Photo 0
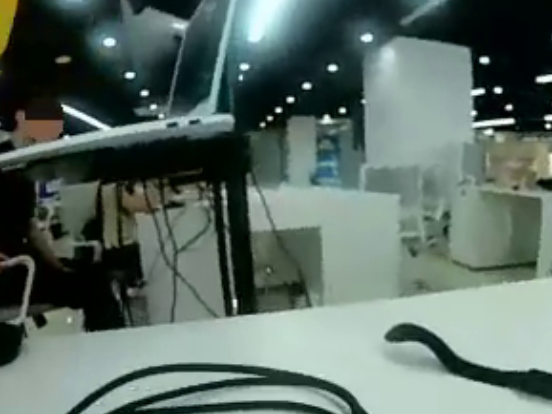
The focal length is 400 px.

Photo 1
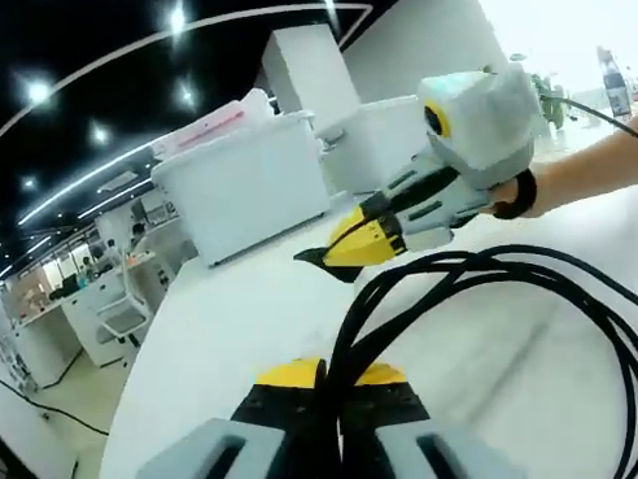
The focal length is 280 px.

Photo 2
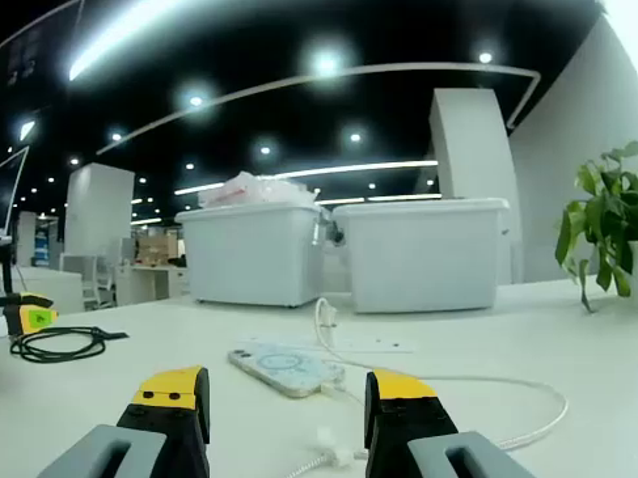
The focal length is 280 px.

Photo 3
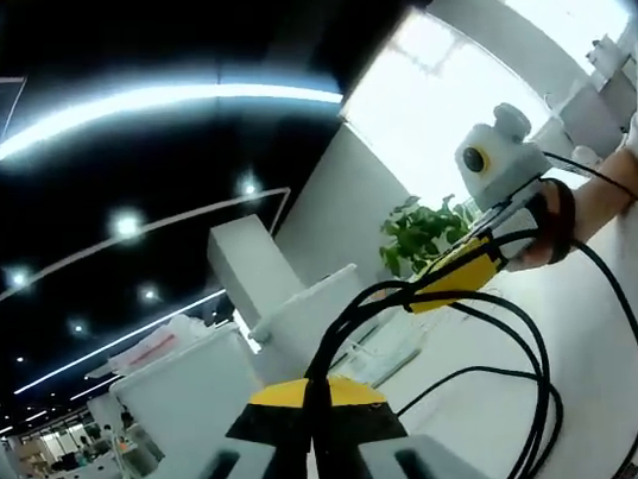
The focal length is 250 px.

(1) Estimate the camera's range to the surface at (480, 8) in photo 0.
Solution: I'd say 3.69 m.
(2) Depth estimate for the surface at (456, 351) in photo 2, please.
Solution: Maybe 0.32 m.
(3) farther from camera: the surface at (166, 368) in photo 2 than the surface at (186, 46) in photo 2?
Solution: Nope
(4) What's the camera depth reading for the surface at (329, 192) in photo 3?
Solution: 3.43 m, roughly.
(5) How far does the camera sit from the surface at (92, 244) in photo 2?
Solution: 3.51 m, roughly.
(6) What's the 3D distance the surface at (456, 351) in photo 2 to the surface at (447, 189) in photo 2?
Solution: approx 2.69 m
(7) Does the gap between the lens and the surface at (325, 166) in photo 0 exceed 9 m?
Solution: Nope
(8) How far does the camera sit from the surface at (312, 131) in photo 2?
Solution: Close to 4.19 m.
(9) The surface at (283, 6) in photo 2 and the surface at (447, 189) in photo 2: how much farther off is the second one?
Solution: That's about 0.88 m.
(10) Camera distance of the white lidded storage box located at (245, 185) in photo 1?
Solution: The white lidded storage box located at (245, 185) in photo 1 sits about 0.62 m away.
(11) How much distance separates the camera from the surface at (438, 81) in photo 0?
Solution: I'd say 4.54 m.
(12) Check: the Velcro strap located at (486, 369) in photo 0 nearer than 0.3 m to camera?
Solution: Yep
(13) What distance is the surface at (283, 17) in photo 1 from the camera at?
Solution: 2.55 m or so.
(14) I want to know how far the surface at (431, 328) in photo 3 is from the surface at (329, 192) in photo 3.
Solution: About 3.11 m.
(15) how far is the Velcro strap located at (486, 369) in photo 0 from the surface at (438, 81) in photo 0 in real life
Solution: Around 5.00 m.
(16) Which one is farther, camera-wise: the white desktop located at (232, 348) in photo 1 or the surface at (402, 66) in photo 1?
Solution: That would be the surface at (402, 66) in photo 1.
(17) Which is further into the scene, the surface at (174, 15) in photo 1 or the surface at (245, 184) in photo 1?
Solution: Looks like the surface at (174, 15) in photo 1.
